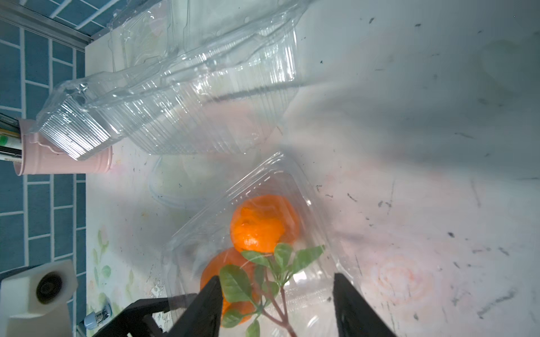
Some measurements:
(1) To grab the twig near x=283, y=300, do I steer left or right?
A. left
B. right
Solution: B
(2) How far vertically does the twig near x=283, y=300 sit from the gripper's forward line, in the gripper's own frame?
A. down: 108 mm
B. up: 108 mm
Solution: A
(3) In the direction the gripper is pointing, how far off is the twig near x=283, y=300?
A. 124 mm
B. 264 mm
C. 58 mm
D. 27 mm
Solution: C
